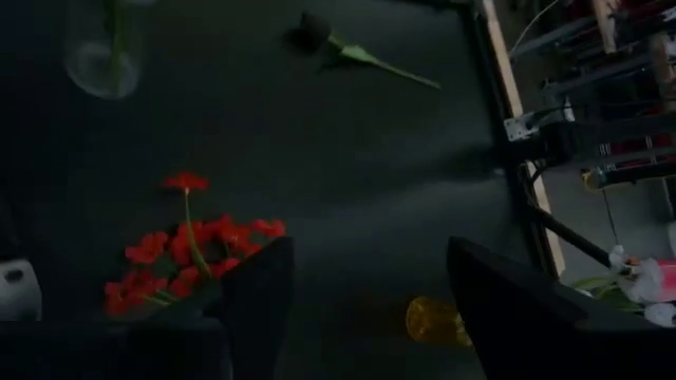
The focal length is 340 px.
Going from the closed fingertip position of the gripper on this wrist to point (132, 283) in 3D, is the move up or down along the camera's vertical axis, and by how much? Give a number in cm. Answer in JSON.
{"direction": "down", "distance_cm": 6.3}

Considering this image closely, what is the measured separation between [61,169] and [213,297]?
0.316m

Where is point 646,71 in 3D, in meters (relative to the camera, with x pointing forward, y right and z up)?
(2.273, 2.058, 0.819)

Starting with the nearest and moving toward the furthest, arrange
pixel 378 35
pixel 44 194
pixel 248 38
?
pixel 44 194
pixel 248 38
pixel 378 35

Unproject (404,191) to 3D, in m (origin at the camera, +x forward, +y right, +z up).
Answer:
(0.567, 0.106, 0.003)

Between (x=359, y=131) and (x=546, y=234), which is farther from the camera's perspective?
(x=546, y=234)

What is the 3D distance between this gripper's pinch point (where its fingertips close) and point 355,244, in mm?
381

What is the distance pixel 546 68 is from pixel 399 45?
3467mm

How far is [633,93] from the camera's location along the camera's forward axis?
2617 millimetres

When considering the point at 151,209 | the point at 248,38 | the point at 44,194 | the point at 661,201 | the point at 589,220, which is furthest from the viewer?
the point at 661,201

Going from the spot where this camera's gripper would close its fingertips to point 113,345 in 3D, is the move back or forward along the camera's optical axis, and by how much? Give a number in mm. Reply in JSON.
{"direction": "back", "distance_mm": 75}

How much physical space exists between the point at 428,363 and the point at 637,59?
2667mm

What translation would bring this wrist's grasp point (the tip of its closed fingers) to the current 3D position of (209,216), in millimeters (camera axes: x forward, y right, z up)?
(256, -150, -6)

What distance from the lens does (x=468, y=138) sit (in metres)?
0.721

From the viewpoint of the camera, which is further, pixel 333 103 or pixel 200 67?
pixel 333 103

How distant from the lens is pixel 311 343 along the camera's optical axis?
0.419 meters

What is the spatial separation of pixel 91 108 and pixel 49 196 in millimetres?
88

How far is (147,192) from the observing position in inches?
13.09

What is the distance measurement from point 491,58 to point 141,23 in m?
0.762

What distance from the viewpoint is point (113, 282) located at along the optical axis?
304mm

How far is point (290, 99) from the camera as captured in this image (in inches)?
17.89

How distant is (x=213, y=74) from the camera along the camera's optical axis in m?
0.393

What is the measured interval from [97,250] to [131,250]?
2.6cm

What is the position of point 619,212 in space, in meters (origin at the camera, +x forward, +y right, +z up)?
(4.317, 3.563, -0.248)

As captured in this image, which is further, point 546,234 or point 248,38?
point 546,234

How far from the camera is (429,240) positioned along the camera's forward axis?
0.590m

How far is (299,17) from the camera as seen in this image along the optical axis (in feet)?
1.591
